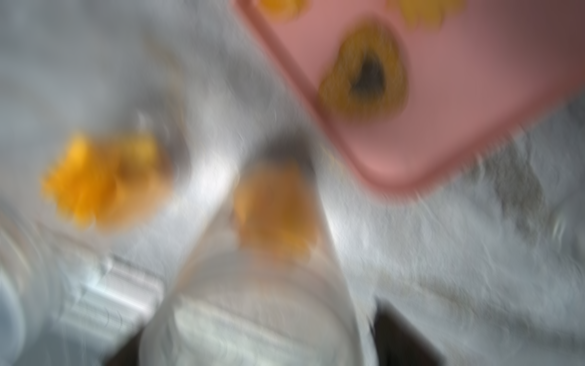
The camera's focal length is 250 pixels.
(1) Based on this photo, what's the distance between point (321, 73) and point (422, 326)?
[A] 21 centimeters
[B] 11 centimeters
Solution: A
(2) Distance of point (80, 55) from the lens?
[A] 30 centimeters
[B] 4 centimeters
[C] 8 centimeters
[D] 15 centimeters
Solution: D
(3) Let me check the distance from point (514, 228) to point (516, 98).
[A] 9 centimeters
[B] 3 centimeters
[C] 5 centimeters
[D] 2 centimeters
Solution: A
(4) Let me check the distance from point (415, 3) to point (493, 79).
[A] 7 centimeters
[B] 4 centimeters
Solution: A
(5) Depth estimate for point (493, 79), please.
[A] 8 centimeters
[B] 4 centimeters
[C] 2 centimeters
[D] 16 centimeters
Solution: D
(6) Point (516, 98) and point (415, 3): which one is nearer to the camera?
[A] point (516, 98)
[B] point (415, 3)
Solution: B
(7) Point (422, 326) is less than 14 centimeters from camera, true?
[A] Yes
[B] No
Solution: B
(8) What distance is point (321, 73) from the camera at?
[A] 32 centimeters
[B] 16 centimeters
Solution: B
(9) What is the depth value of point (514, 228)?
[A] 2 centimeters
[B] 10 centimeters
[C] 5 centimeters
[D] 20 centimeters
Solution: D
